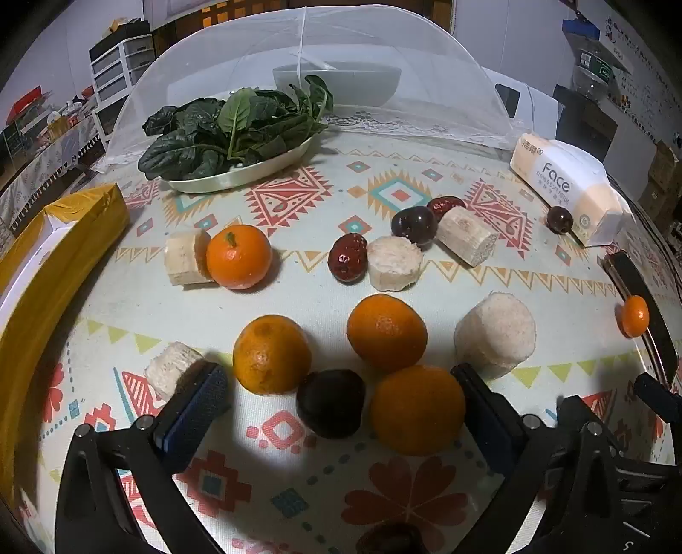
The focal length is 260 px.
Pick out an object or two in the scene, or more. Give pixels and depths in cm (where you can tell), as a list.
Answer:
- Face tissue pack (563, 183)
- dark plum (330, 403): 8.7 cm
- yellow box (51, 264)
- white mesh food cover (299, 64)

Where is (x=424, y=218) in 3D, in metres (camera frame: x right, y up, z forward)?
(0.051, 0.042, 0.146)

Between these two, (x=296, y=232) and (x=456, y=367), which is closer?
(x=456, y=367)

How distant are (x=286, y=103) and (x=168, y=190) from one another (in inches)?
5.93

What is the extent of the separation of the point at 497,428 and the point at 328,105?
30.0cm

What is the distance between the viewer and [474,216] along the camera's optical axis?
14.1 centimetres

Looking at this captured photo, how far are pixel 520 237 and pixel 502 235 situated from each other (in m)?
0.021

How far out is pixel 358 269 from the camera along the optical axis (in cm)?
13.7

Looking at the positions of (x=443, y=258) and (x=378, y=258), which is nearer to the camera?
(x=378, y=258)

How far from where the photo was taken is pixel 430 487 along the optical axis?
8.4 centimetres

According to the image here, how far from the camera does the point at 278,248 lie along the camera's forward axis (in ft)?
0.539

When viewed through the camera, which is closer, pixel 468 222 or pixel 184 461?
pixel 184 461

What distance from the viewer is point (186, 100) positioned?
22.08 inches

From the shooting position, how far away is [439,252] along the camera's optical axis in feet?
0.537

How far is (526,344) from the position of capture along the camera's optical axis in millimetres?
90

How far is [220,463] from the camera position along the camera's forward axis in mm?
89

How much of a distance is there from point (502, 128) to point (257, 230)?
1.048 feet

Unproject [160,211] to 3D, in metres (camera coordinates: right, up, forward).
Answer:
(-0.168, 0.073, 0.197)
